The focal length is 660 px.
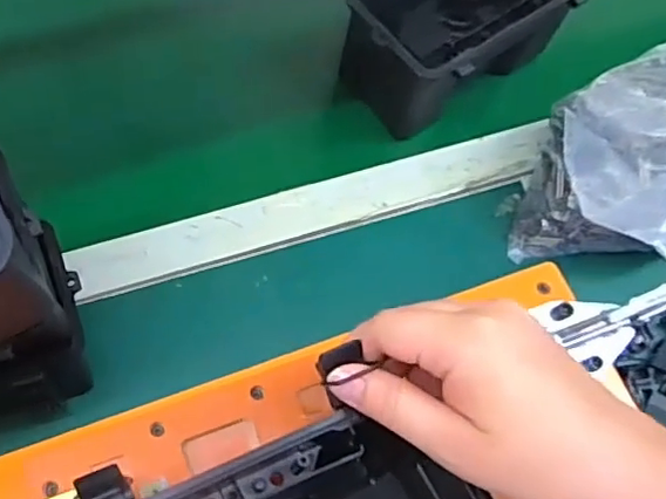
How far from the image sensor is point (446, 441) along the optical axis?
258 millimetres

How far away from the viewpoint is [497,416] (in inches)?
9.78

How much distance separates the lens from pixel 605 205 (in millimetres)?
460

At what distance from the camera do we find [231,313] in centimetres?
47.2

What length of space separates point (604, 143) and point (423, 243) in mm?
131

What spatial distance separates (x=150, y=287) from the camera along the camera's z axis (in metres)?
0.45

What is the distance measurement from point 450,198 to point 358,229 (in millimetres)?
77

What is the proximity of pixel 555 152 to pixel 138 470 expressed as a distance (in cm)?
36.7

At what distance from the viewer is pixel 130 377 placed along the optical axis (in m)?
0.44

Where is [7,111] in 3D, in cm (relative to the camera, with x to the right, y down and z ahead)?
(-27.6, -11.6, 54.6)

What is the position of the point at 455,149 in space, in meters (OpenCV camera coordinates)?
(0.090, -0.074, 0.565)

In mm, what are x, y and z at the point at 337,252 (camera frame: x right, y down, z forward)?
(-1, 5, 508)

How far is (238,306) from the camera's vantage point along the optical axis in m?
0.47

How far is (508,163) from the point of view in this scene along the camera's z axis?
557 mm

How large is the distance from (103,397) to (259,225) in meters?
0.17

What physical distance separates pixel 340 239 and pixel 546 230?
0.15m

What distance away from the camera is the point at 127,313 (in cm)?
44.0

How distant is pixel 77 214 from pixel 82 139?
68 millimetres
